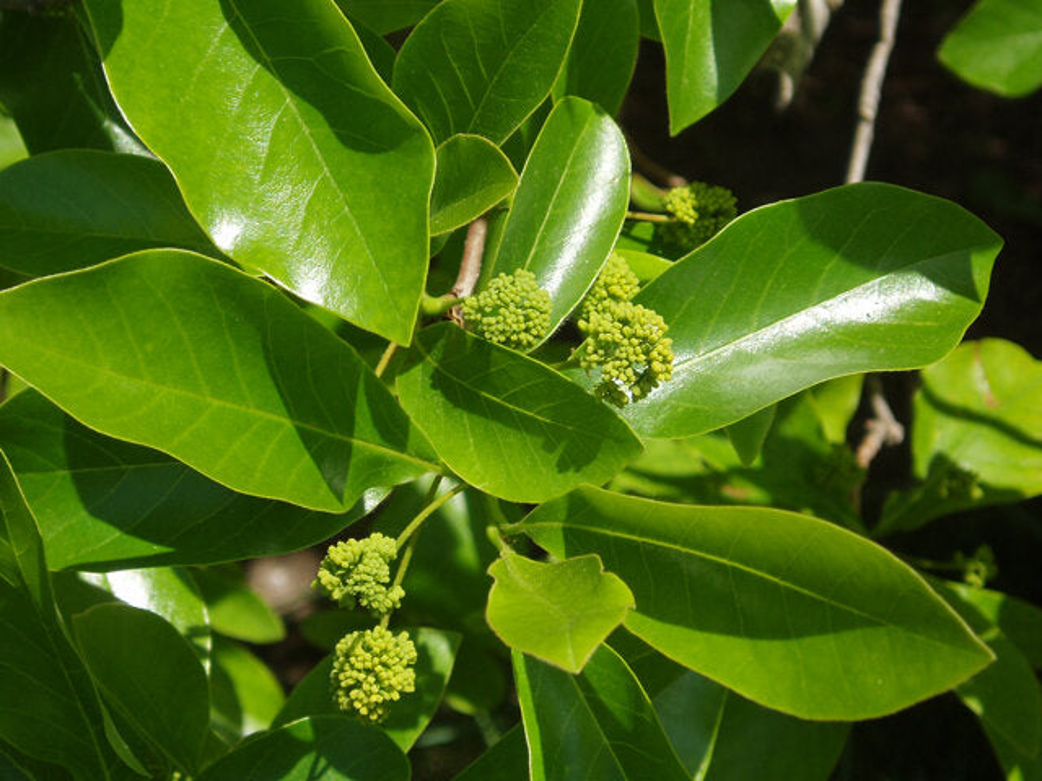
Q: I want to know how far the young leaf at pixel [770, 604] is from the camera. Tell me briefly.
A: 33.4 centimeters or so.
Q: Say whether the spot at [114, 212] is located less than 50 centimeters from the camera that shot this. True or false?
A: true
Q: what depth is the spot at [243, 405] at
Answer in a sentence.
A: The depth is 34.7 centimeters.
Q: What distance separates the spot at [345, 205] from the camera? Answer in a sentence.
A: The depth is 32.3 centimeters.
